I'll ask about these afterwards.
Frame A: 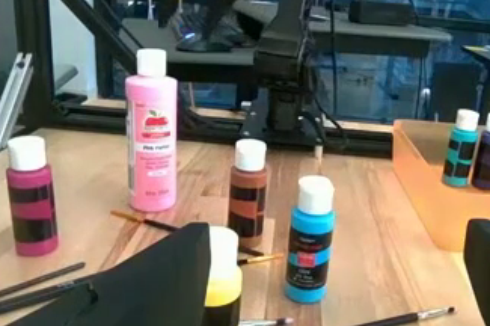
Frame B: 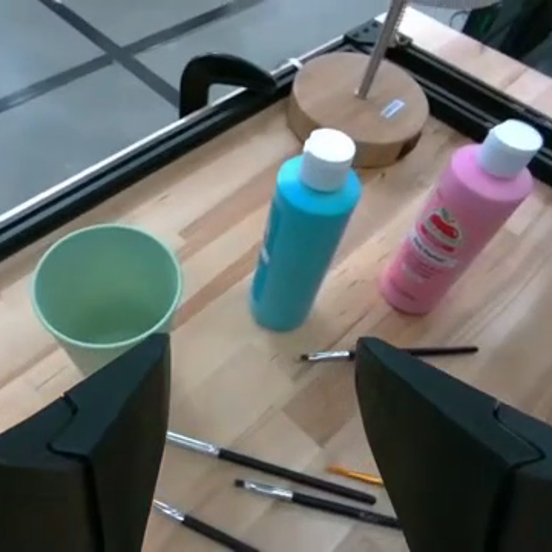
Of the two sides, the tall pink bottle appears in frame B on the right.
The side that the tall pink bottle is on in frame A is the left.
